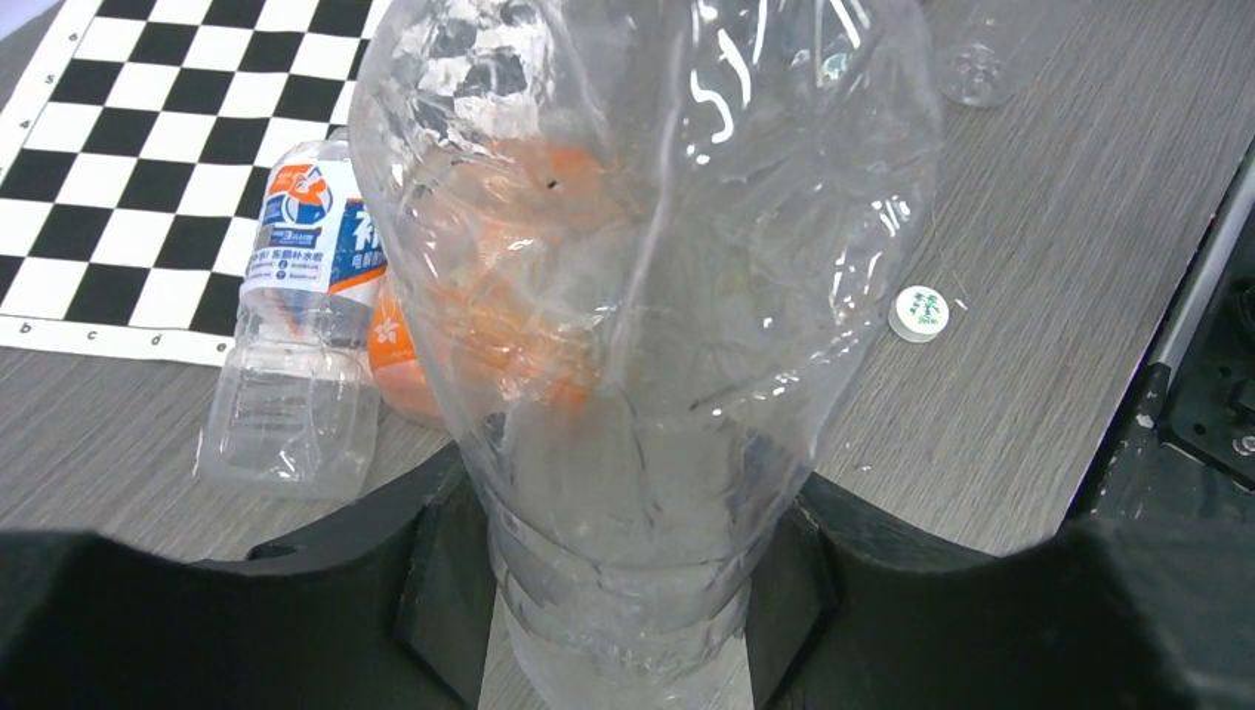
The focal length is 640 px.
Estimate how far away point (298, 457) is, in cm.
27.1
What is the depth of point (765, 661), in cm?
10.8
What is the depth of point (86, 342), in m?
0.35
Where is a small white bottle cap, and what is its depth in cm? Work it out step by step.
Pixel: (921, 309)
Edges: (894, 302), (945, 327)
Span in the image = sqrt((945 - 894)^2 + (327 - 302)^2) = 57 px
Physical span ≈ 3.1 cm
Distance from the camera = focal length * physical span / span in the image = 640 * 3.1 / 57 = 34.8 cm
